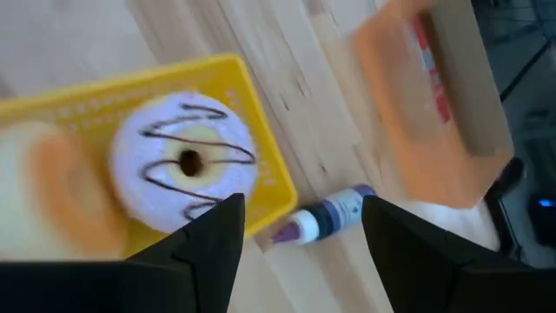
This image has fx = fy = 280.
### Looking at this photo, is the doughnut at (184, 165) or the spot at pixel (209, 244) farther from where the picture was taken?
doughnut at (184, 165)

